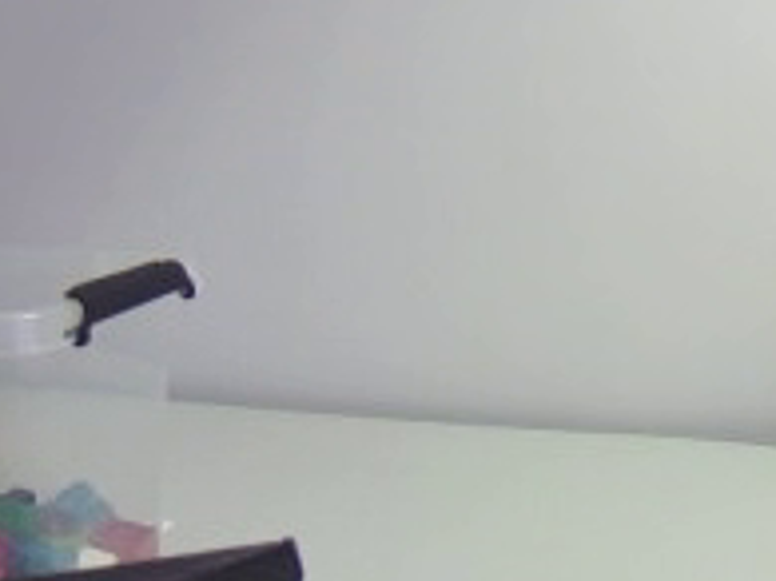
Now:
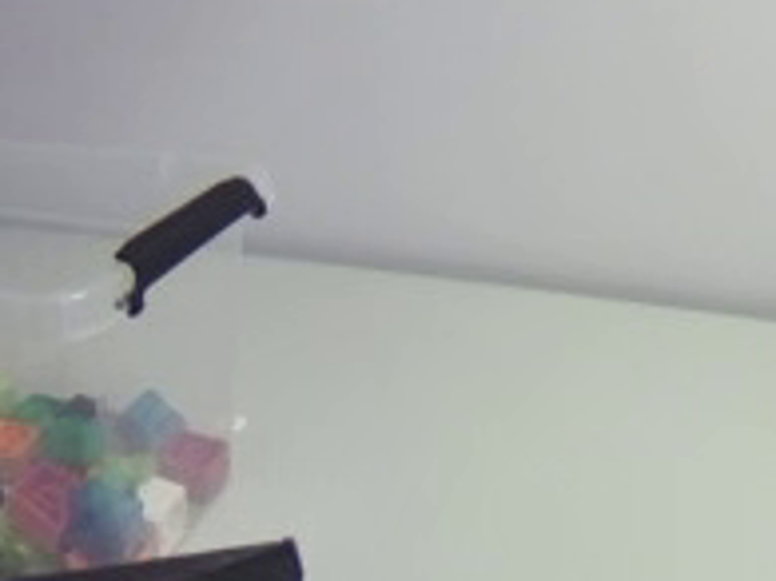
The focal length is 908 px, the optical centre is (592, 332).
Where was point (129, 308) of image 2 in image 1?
[77, 338]
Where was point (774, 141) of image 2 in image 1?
[657, 260]
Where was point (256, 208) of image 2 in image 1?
[186, 289]
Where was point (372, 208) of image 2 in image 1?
[284, 351]
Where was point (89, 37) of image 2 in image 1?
[16, 190]
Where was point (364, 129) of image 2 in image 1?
[274, 274]
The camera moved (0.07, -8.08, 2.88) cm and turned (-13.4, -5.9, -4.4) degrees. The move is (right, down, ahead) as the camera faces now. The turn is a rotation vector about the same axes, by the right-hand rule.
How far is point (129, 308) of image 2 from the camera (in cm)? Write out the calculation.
In image 1: (77, 338)
Lens distortion: too large to triangulate
Depth ~ 30.7 cm
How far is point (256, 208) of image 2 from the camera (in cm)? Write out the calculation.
In image 1: (186, 289)
Lens distortion: too large to triangulate
Depth ~ 40.3 cm
